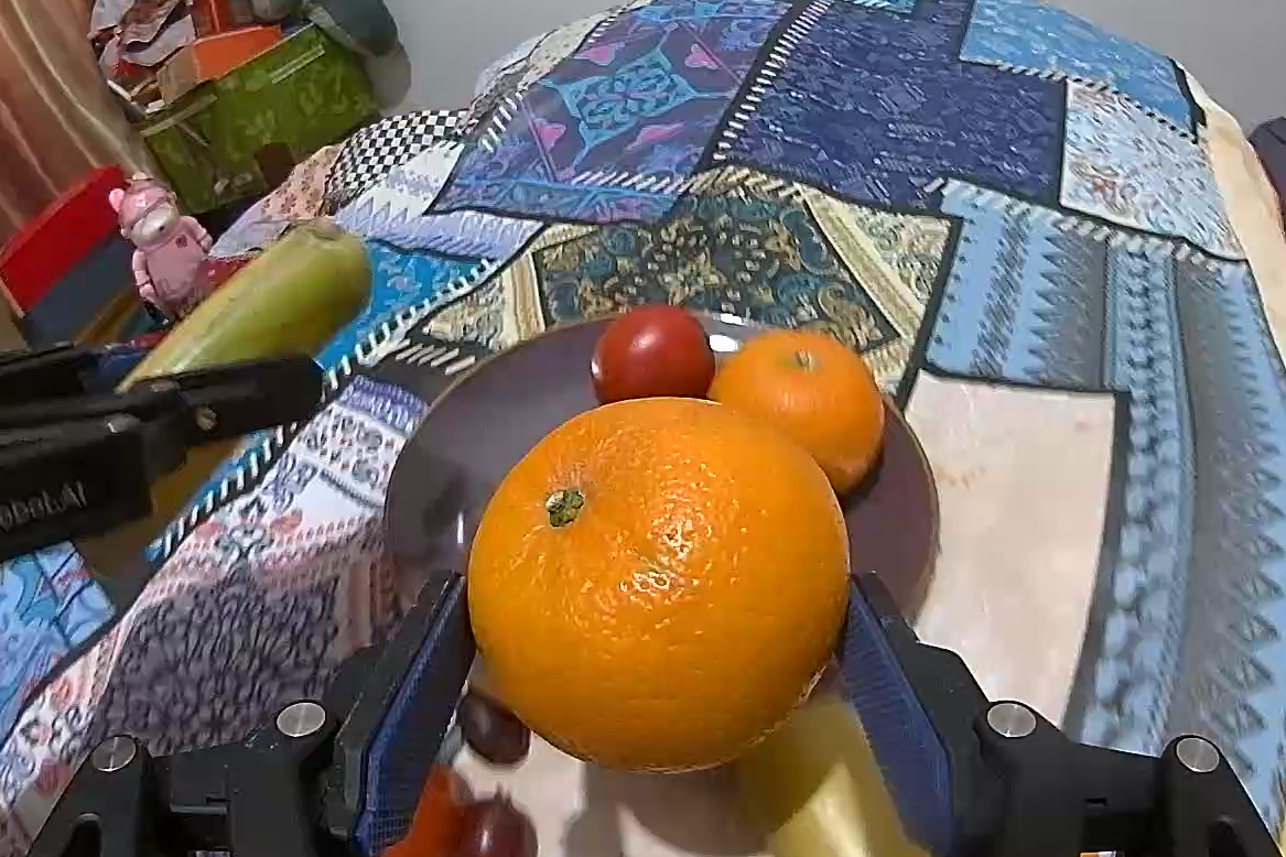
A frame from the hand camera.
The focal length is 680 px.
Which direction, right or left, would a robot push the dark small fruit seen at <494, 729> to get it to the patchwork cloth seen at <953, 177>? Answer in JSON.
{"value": "right"}
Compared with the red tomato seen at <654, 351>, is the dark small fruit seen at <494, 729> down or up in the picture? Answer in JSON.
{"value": "down"}
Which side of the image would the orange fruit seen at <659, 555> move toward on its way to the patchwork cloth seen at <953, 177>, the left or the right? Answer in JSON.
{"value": "right"}
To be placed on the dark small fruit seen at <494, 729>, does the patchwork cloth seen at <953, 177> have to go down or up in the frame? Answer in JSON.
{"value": "down"}
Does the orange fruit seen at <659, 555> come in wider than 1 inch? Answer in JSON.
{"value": true}
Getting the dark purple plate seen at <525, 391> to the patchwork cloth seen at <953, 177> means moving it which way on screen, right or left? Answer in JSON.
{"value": "right"}
